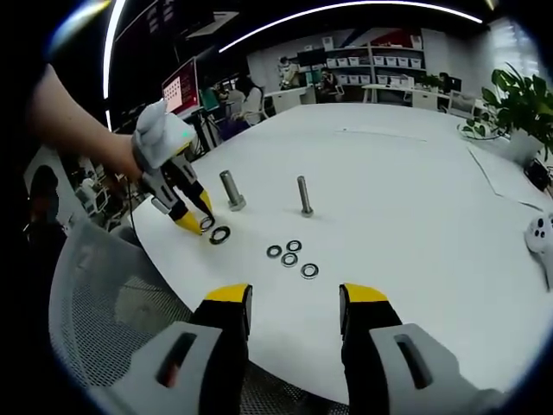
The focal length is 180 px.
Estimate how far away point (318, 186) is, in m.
0.31
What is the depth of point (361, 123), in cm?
56.3
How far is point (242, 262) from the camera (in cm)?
21.8
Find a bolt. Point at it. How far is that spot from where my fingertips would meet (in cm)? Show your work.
Where the fingertips would meet: pixel (303, 279), depth ≈ 12.8 cm
Bolt: pixel (232, 189), depth ≈ 29.1 cm
Forward = object depth - fingertip depth = 29.1 - 12.8 = 16.3 cm
Right of the fingertips ≈ -10.5 cm
Down from the fingertips ≈ -8.1 cm
Total distance = sqrt(forward^2 + right^2 + down^2) = sqrt(16.3^2 + (-10.5)^2 + (-8.1)^2) = 21.0 cm
